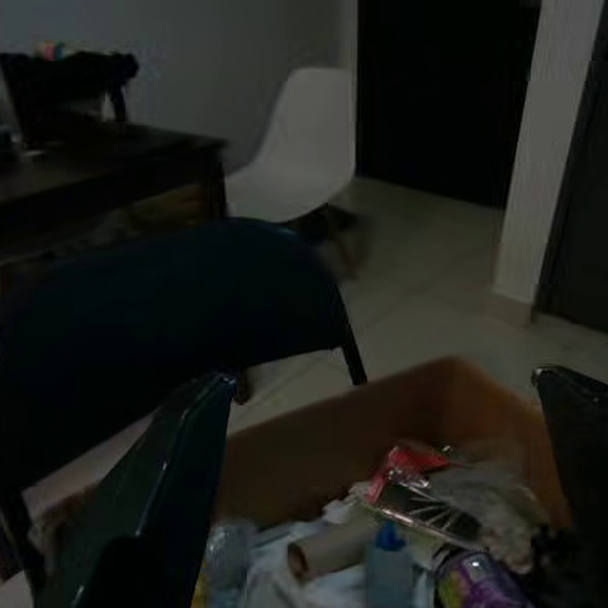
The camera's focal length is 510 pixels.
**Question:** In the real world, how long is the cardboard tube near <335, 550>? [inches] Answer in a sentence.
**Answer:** Physically, the cardboard tube near <335, 550> is about 3.5 inches in length.

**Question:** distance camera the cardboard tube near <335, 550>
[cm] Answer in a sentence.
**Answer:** The cardboard tube near <335, 550> has a depth from the camera of 48.8 centimeters.

